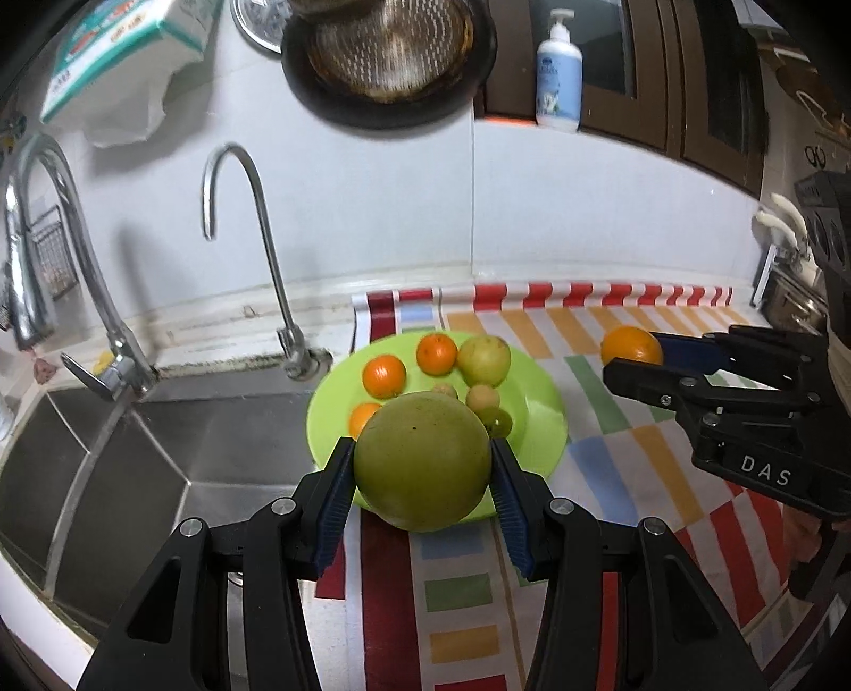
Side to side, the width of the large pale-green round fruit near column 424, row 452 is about 5 cm.
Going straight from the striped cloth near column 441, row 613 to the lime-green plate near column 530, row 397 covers 19 cm.
